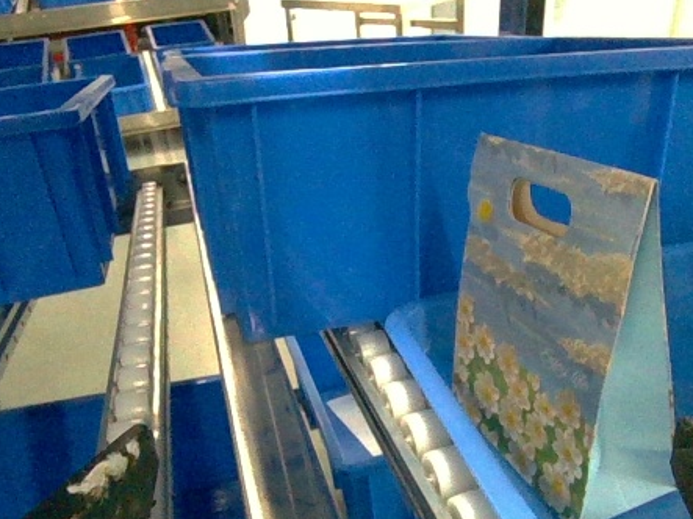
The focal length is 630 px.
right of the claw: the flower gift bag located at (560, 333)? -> yes
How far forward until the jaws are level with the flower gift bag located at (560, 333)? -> 14.3 cm
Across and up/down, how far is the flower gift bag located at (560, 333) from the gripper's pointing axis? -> right 7.4 cm, then down 7.4 cm
